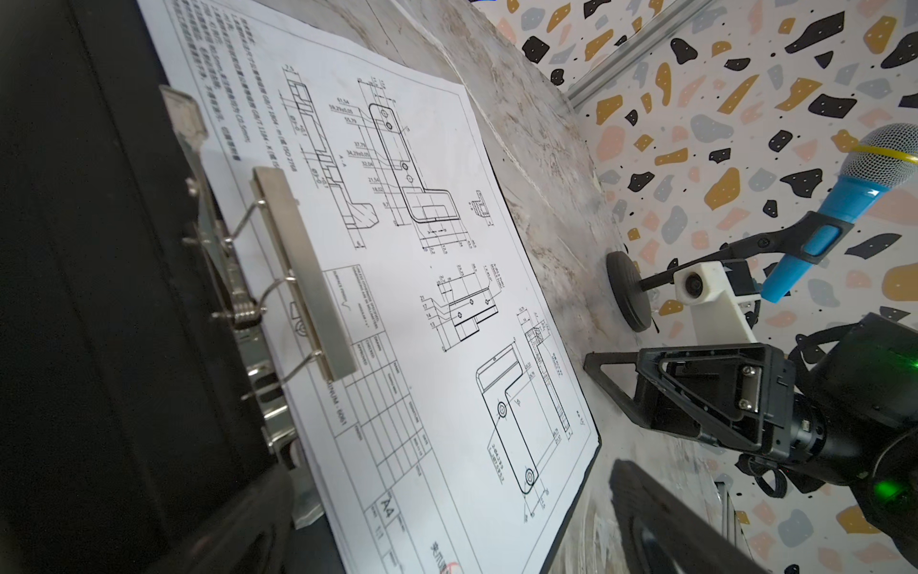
Question: how much further forward from the gripper tips to the drawing sheet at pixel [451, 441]
In centimeters, please.
Answer: 4.9 cm more.

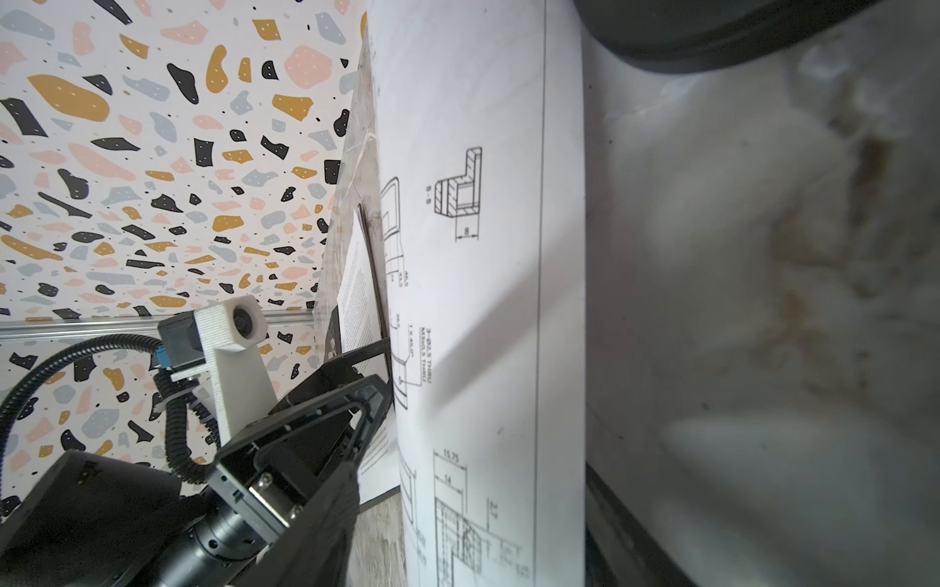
Question: how much further forward from the gripper tips to the drawing sheet at pixel [475, 66]
In centimeters, please.
Answer: 5.3 cm more.

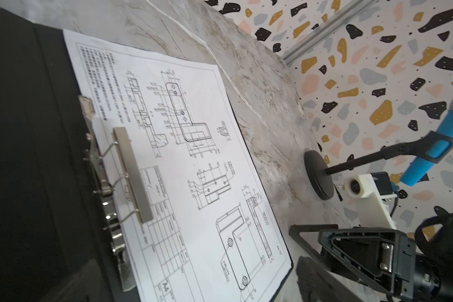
Question: how much further forward from the gripper tips to the drawing sheet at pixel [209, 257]
In centimeters, please.
Answer: 7.1 cm more.

